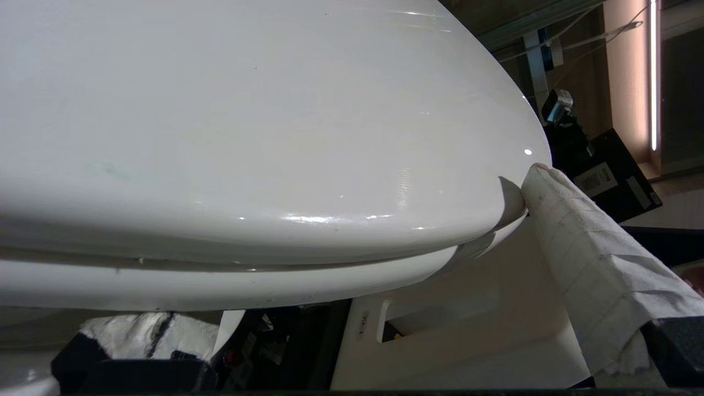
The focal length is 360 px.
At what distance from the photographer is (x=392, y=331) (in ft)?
1.36

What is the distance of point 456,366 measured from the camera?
1.002 feet

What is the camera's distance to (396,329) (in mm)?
414
